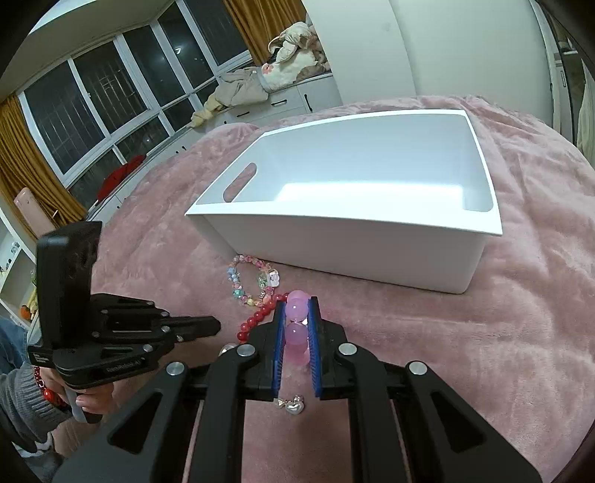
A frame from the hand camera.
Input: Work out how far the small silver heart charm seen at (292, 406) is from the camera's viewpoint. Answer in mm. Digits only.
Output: 144
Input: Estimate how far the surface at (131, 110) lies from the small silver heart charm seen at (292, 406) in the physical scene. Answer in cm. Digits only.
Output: 290.2
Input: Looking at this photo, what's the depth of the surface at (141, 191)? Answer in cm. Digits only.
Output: 83.0
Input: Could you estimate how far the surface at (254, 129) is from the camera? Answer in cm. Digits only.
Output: 73.2
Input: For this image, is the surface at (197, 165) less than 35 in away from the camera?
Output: Yes
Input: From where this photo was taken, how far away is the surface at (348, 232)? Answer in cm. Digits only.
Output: 15.4
